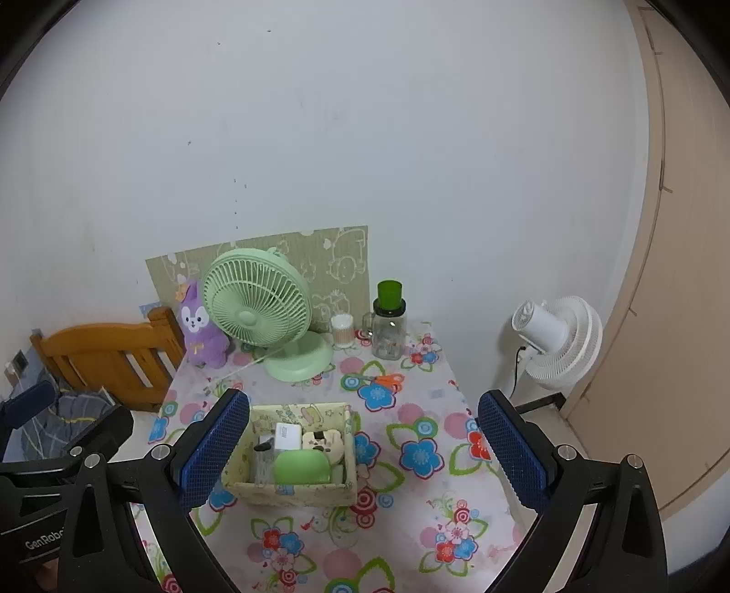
- is the camera less than 100 centimetres away from the surface at (457,221)
Answer yes or no.
- Yes
- What's the distance from my viewpoint to the surface at (175,420)?
- 50.8 centimetres
- Which has more distance from the camera: the surface at (455,232) or the surface at (329,81)?
- The surface at (455,232)
- depth of the surface at (252,282)
- 42.9 centimetres
- Where along the depth axis is the surface at (435,113), counting from the camera?
- 48.9 centimetres
